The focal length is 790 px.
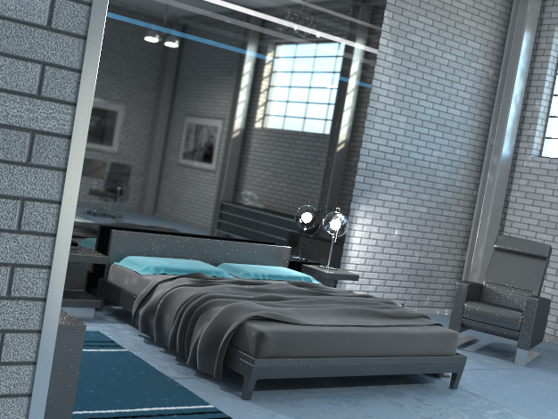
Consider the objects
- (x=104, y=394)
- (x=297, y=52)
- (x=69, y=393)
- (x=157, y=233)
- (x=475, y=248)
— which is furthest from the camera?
(x=475, y=248)

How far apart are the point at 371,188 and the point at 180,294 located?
3475 mm

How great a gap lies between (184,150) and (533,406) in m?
3.48

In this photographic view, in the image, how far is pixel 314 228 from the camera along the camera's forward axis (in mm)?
7802

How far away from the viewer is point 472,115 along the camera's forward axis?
9.15 metres

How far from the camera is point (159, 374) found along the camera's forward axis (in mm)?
4849

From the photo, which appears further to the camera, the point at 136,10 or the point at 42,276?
the point at 136,10

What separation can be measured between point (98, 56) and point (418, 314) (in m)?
4.58

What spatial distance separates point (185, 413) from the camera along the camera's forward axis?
13.8 ft

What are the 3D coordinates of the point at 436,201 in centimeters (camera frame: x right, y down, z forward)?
(179, -9, 899)

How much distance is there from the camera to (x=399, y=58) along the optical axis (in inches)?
329

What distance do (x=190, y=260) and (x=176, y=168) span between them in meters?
0.81

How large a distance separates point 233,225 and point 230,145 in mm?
737

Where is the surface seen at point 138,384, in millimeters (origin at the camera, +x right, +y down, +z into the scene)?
(-813, 1015, 4581)

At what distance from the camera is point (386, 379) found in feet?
18.8

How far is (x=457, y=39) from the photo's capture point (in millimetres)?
8822

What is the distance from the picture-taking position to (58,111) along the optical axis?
1.70 meters

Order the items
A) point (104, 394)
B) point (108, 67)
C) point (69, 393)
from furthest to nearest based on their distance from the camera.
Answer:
1. point (108, 67)
2. point (104, 394)
3. point (69, 393)

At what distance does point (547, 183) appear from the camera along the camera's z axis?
349 inches

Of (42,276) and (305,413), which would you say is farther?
(305,413)

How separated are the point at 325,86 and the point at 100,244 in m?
2.67

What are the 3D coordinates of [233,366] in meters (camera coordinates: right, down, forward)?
(-0.27, 0.95, 4.77)

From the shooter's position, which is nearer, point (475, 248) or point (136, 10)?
point (136, 10)
